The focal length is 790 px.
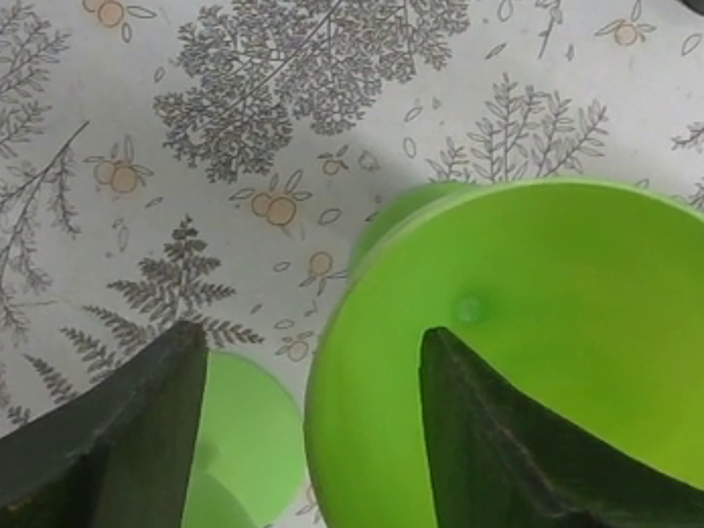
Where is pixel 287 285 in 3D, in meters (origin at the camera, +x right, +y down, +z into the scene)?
(-0.024, 0.008, 0.295)

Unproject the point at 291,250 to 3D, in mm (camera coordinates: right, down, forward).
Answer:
(-23, -5, 293)

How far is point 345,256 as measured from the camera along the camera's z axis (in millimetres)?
293

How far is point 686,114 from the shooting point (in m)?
0.286

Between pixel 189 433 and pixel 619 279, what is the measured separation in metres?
0.080

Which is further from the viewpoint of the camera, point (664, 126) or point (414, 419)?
point (664, 126)

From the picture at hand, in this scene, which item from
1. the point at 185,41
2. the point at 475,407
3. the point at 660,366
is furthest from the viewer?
the point at 185,41

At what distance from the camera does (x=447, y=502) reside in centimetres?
11.7

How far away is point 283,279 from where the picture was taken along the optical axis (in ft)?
0.966

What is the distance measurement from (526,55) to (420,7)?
0.137 ft

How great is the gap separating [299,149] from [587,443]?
0.212 meters

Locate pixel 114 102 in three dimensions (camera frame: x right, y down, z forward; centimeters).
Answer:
(-8.8, -6.0, 28.8)

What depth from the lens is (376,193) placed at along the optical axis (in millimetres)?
291

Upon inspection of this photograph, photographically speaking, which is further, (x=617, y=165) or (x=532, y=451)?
(x=617, y=165)

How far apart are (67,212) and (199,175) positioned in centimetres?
5.2

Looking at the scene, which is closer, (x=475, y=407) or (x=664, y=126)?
(x=475, y=407)

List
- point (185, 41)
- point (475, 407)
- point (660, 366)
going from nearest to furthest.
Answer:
1. point (475, 407)
2. point (660, 366)
3. point (185, 41)

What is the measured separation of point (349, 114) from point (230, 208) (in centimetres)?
5.6

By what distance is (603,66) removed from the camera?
0.284m

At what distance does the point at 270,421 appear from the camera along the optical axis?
0.970 ft

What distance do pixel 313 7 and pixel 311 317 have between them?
4.49 inches

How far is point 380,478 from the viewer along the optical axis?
14.1 centimetres

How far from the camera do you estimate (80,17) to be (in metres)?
0.284
